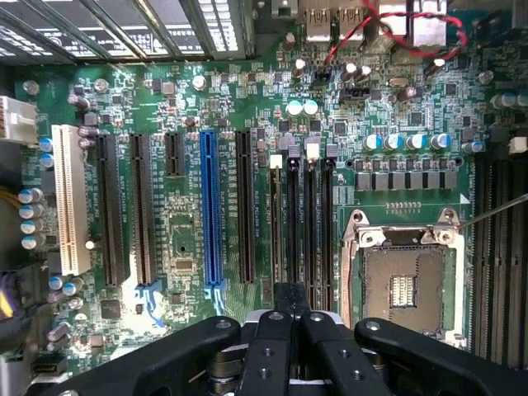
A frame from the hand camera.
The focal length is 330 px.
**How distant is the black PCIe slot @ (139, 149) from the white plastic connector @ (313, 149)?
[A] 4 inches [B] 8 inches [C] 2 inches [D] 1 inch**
A

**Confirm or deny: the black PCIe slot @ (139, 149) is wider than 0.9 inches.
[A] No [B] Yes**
A

